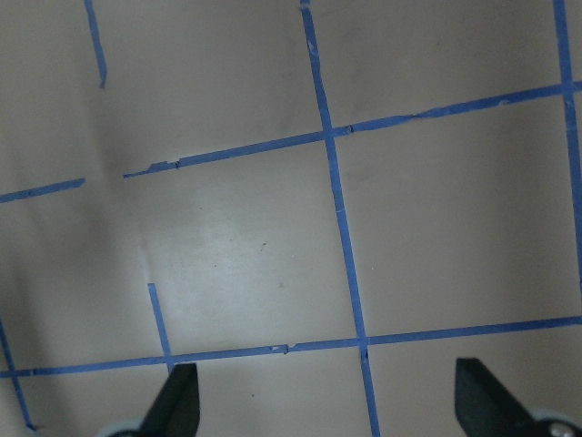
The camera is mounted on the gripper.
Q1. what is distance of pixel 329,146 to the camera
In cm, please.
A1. Relative to the camera, pixel 329,146 sits at a depth of 46.2 cm.

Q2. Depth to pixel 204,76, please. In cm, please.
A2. From where the picture was taken, pixel 204,76 is about 47.3 cm away.

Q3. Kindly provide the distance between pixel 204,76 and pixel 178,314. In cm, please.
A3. The estimated distance from pixel 178,314 to pixel 204,76 is 28.6 cm.

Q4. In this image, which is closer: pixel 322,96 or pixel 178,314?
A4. Of pixel 322,96 and pixel 178,314, nearest the camera position is pixel 322,96.

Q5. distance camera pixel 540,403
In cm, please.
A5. Pixel 540,403 is at a depth of 46.7 cm.

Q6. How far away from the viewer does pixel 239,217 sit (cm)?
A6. The camera's distance to pixel 239,217 comes out to 49.3 cm.

